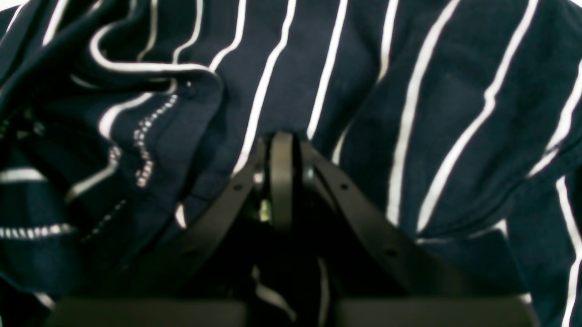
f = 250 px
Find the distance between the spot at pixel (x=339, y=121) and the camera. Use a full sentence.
The camera's distance to the spot at pixel (x=339, y=121) comes out to 123 mm.

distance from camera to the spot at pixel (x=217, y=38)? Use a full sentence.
In camera coordinates, the spot at pixel (x=217, y=38) has a depth of 134 mm.

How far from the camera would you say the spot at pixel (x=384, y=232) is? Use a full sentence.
The distance between the lens and the spot at pixel (x=384, y=232) is 64 mm.

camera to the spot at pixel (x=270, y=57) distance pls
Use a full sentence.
The range from the camera to the spot at pixel (x=270, y=57) is 129 mm.

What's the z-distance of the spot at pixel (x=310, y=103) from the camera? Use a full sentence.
The depth of the spot at pixel (x=310, y=103) is 122 mm.

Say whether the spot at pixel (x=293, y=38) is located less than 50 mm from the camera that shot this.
no

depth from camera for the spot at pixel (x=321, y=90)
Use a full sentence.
From where the picture was taken, the spot at pixel (x=321, y=90) is about 123 mm away.

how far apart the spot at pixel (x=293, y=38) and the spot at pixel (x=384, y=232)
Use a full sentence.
As the crow flies, the spot at pixel (x=293, y=38) to the spot at pixel (x=384, y=232) is 109 mm.

